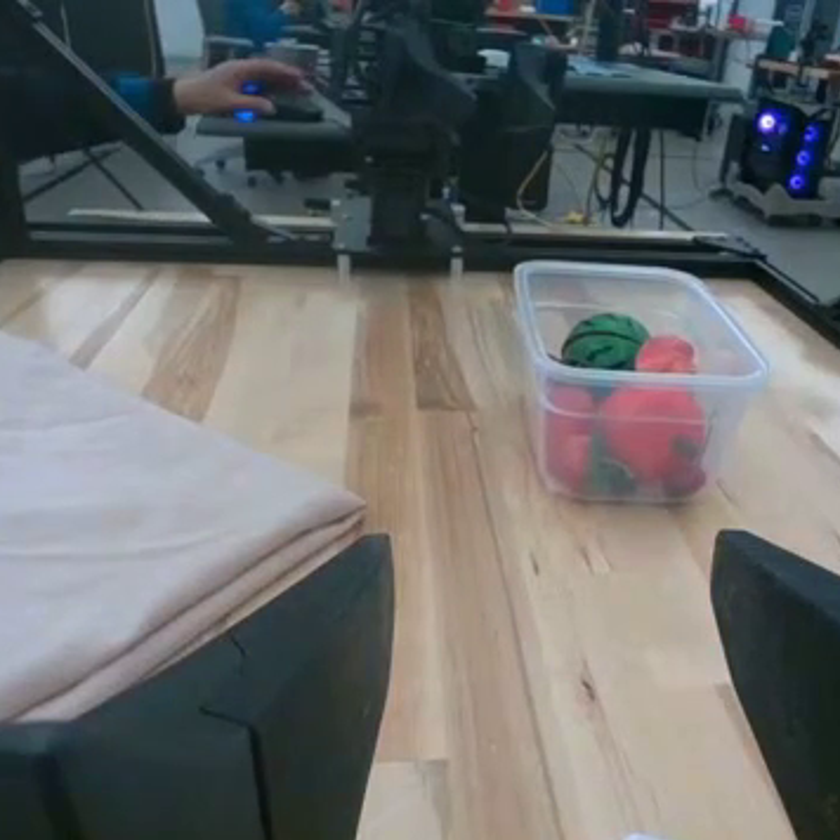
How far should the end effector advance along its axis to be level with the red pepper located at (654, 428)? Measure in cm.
26.8 cm
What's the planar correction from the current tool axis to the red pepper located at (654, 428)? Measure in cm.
7.7 cm to the right, 8.1 cm down
